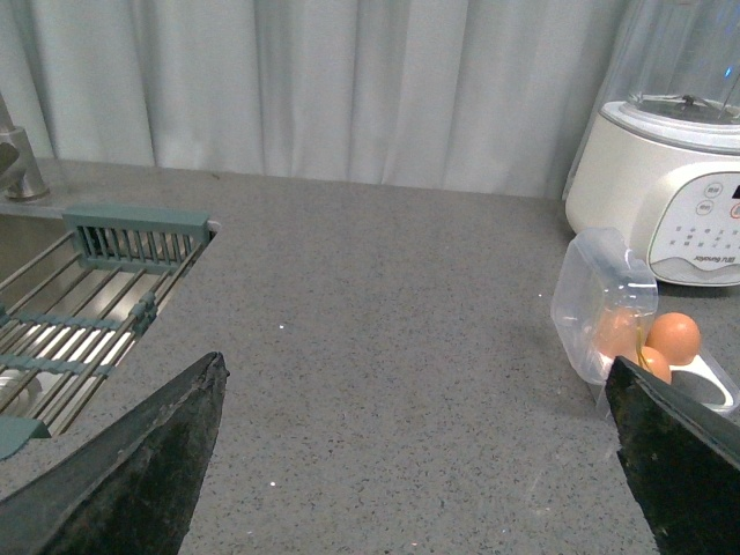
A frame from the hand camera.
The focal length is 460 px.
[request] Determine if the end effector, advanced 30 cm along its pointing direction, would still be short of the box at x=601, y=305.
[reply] no
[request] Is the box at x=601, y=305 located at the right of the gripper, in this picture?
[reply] yes
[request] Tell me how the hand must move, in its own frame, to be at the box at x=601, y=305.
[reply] right: 16.0 cm, down: 11.5 cm, forward: 20.4 cm
